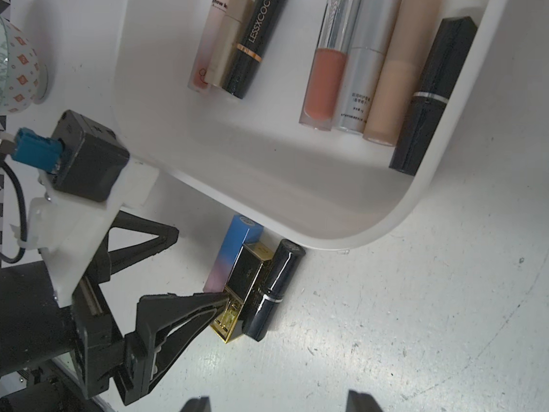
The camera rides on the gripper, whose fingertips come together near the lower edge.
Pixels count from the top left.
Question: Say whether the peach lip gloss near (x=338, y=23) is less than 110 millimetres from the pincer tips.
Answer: no

